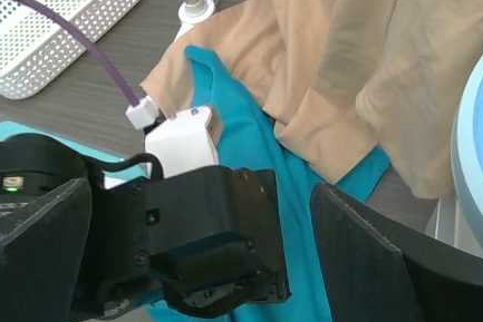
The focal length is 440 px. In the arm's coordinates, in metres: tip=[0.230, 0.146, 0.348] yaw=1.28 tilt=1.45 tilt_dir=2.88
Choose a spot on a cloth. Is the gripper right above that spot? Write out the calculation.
Cloth: pixel (358, 46)
Going straight down, the gripper lands at: (243, 261)
Gap right in the image ~ 0.092 m
Gap up in the image ~ 0.203 m
Image right, in the arm's axes = (cos(yaw), sin(yaw)) = (cos(1.28), sin(1.28)) = (0.287, 0.958)
Image up, in the arm's axes = (-sin(yaw), cos(yaw)) = (-0.958, 0.287)
Move = gap right * image right + gap up * image up = 0.092 * (0.287, 0.958) + 0.203 * (-0.958, 0.287) = (-0.168, 0.146) m
New position = tip + move = (0.230, 0.146) + (-0.168, 0.146) = (0.062, 0.292) m
Distance to move = sqrt((-0.168)**2 + 0.146**2) = 0.223 m
Lined up (within 0.02 m)? 0.223 >= 0.02, so no
